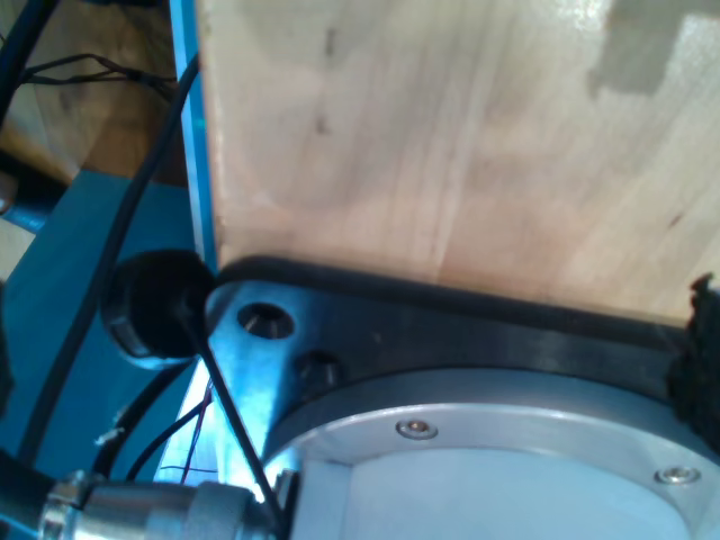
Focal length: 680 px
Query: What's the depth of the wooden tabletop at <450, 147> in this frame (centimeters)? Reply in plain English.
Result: It's 10.6 cm away.
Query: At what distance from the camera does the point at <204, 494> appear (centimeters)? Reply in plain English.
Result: Estimated at 15.3 cm.
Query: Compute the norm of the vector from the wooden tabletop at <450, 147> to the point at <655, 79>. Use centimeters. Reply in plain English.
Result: About 2.9 cm apart.
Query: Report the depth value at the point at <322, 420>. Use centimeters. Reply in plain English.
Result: It's 14.3 cm away.
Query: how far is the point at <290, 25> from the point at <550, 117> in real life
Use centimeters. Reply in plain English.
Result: Around 3.9 cm, point to point.
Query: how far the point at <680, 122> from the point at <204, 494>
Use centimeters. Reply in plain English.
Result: Just about 12.0 cm.
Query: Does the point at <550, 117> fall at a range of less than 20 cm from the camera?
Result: yes
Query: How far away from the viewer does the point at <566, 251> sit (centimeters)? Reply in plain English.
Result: Somewhere near 11.8 cm.
